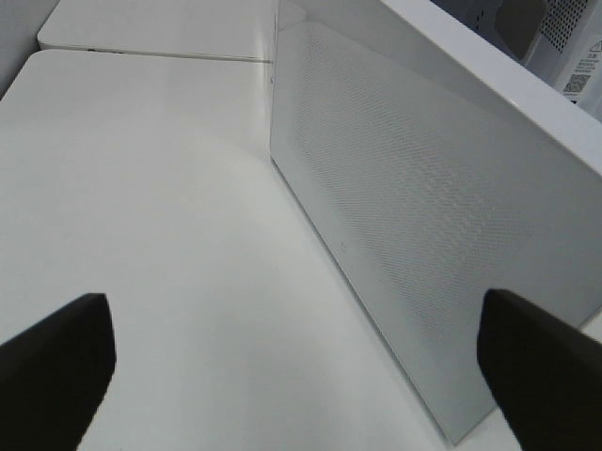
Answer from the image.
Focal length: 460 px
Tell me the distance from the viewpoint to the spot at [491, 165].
~23 centimeters.
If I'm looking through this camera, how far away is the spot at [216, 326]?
~39 centimeters.
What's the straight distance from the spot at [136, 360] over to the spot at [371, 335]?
~19 centimeters.
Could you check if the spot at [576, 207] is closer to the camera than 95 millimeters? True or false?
False.
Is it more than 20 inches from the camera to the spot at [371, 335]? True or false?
False.
